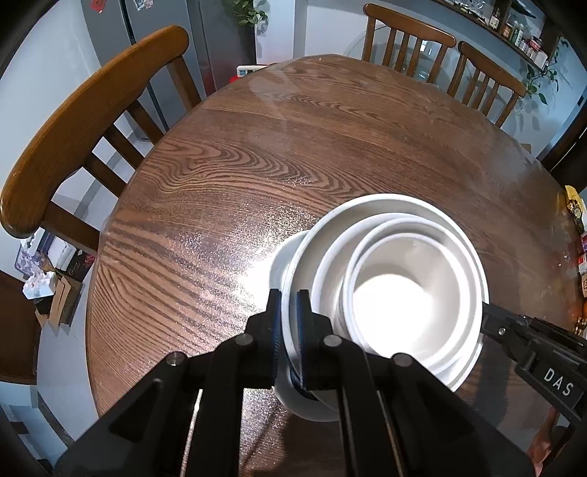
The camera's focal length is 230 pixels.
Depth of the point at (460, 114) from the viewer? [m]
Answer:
0.331
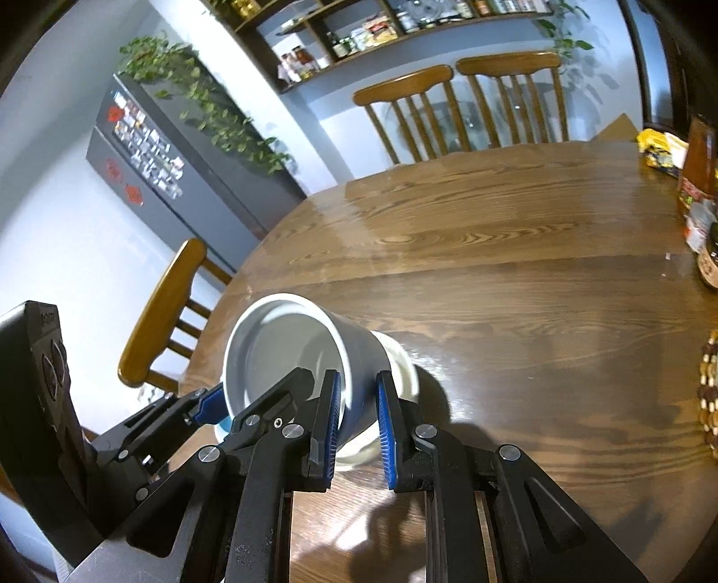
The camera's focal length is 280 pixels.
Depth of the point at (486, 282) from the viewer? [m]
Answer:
0.306
